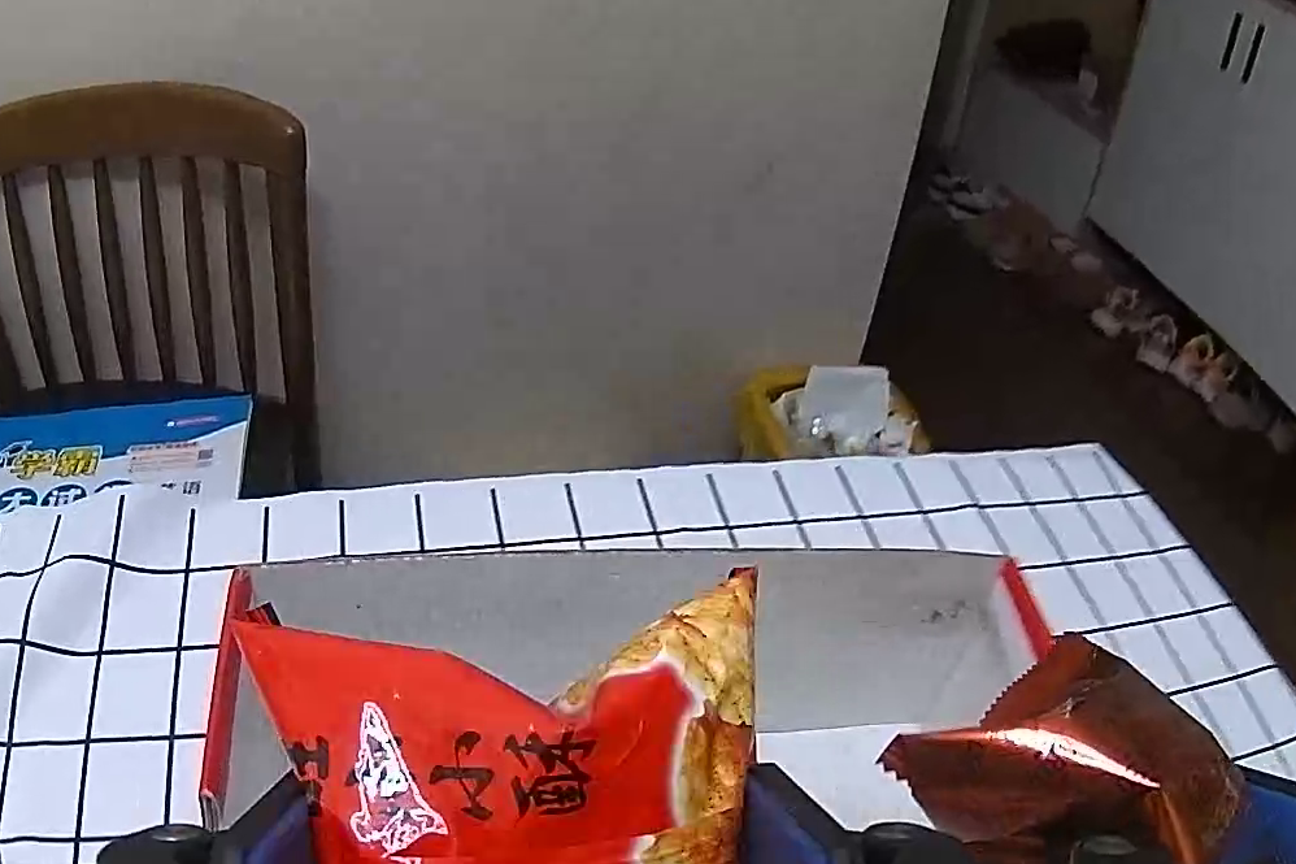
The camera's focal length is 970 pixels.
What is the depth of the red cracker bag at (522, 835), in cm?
13.2
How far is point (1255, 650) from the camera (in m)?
0.44
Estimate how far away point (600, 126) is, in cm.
103.7
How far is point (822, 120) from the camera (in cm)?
107.8
